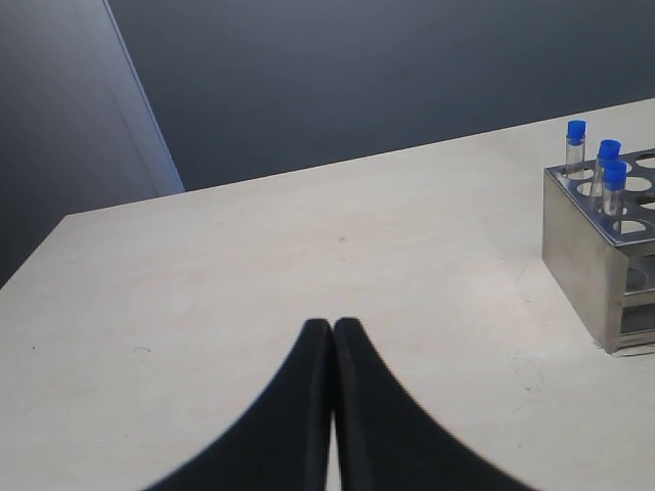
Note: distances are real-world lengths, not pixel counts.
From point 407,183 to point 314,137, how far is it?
1.066 ft

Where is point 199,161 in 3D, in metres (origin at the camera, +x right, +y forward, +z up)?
(-0.228, 0.907, 0.111)

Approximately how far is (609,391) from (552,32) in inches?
26.11

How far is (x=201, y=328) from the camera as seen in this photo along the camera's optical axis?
1.463 ft

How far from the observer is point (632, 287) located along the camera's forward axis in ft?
1.043

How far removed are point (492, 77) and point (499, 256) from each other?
0.491m

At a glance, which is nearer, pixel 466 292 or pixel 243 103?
pixel 466 292

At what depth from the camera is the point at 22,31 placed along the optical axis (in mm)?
792

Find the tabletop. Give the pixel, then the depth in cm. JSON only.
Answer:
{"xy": [308, 266], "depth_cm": 49.4}

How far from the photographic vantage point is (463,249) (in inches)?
18.32

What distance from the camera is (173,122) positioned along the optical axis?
86.9 centimetres

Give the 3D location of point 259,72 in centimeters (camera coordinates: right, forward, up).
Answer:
(-10.8, 82.6, 24.6)

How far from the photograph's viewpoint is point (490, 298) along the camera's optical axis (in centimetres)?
40.2

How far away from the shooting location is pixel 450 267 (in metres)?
0.446

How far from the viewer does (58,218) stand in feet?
3.141

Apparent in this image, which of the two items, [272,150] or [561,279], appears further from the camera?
[272,150]

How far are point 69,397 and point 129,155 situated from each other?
57.4 cm

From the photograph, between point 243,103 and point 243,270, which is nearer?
point 243,270
